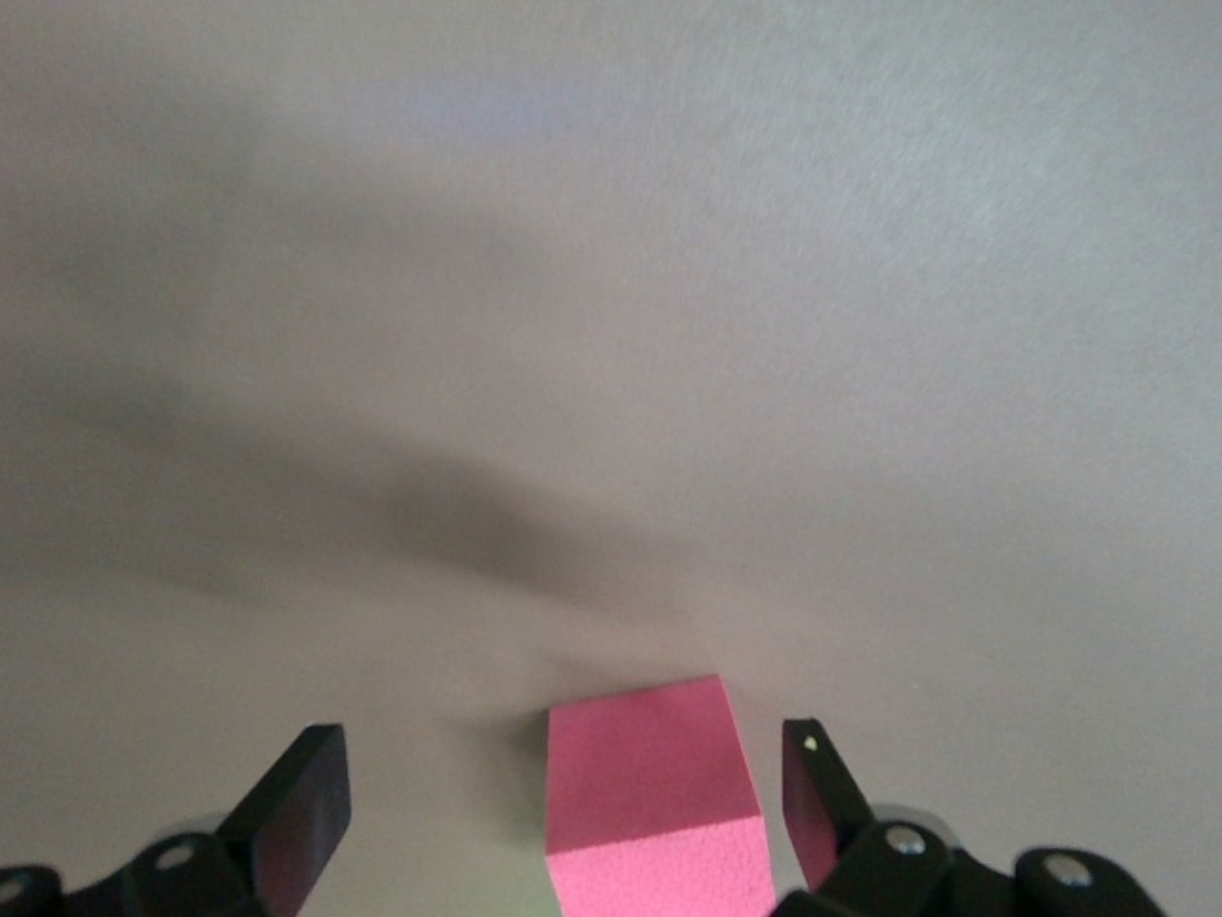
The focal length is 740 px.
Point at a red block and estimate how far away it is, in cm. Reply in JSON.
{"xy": [655, 822], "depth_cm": 19.3}
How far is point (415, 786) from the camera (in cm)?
25.1
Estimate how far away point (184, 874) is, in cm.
9.9
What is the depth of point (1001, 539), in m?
0.234
